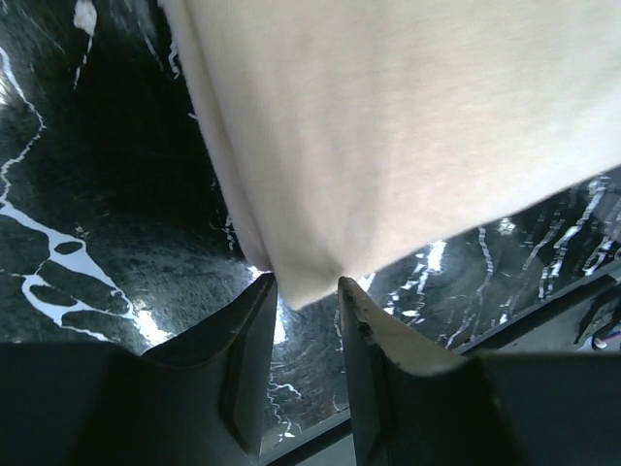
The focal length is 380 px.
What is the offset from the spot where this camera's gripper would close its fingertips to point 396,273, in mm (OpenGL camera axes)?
(47, 0, -53)

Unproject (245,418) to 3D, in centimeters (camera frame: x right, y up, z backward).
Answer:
(-1.8, -4.9, -10.0)

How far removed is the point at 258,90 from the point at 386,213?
0.065 m

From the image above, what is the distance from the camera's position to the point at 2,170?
9.8cm

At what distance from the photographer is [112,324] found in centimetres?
14.0

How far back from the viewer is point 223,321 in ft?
0.313

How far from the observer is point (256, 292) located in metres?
0.122

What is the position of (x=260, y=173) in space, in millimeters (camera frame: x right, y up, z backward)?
(-16, 20, -120)

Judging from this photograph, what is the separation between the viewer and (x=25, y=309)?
0.121 meters

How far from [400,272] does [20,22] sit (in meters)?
0.178

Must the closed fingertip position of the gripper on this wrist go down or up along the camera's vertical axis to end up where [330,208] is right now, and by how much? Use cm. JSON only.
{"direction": "up", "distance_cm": 2.9}

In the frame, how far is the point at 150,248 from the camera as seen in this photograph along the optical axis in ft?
0.425

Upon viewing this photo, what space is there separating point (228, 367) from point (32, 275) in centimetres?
8.0

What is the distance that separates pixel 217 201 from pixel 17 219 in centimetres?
5.7

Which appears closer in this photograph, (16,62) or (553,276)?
(16,62)

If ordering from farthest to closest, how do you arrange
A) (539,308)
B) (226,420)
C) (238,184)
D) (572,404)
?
(539,308) → (238,184) → (226,420) → (572,404)

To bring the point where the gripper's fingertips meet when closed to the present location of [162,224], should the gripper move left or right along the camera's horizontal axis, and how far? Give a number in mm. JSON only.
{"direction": "left", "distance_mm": 48}

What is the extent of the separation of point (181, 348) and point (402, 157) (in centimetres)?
9.5

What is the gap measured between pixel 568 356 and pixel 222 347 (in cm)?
6.2

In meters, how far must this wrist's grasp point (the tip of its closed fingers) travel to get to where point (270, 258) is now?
0.020

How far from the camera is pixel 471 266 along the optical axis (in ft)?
0.772

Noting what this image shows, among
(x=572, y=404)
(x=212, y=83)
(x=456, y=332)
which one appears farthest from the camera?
(x=456, y=332)

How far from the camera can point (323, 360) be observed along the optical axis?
22.0 centimetres

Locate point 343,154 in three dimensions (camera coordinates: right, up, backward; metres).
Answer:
(0.011, 0.027, -0.125)

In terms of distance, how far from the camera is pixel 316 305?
0.188 meters

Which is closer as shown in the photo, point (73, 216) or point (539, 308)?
point (73, 216)

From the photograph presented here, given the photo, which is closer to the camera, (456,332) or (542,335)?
(456,332)
